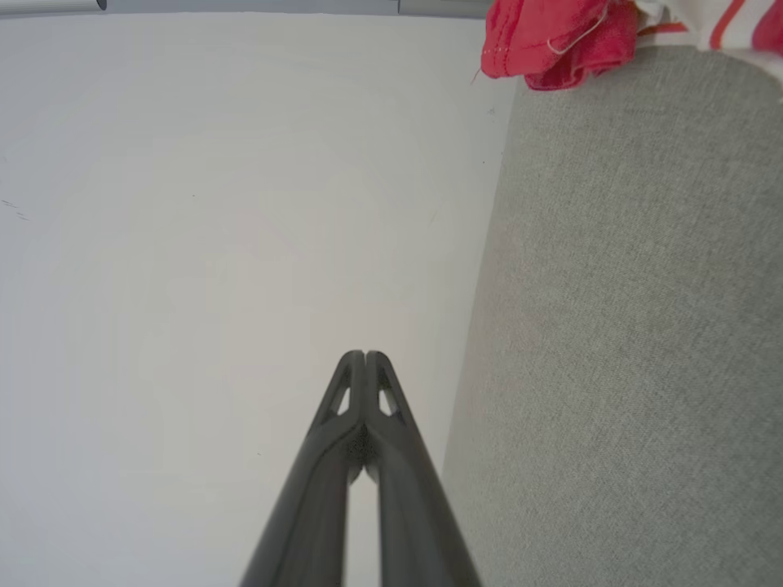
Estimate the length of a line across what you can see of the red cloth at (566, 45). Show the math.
Actual size ≈ 6.4 cm
Edges: (484, 45), (634, 45)
Apparent size = 634 − 484 = 150 px
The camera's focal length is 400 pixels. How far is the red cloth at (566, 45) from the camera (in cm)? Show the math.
Depth = focal length × actual size / apparent size = 400 × 6.4 / 150 = 17.1 cm
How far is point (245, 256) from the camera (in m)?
0.577
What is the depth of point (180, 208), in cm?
54.2
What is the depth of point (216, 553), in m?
0.809
